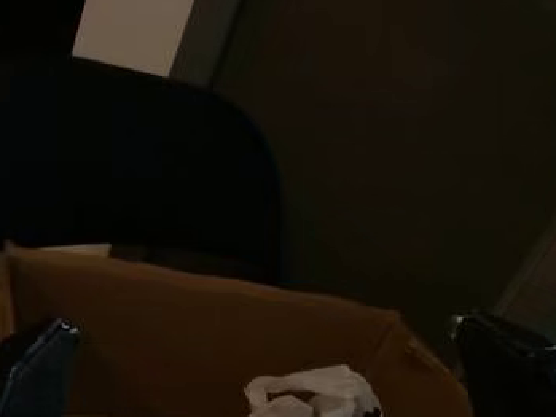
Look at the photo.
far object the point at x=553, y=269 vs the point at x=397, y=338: the point at x=553, y=269
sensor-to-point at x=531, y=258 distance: 77 cm
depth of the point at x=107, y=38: 82 cm
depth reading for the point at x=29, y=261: 49 cm
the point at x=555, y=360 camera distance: 8 cm
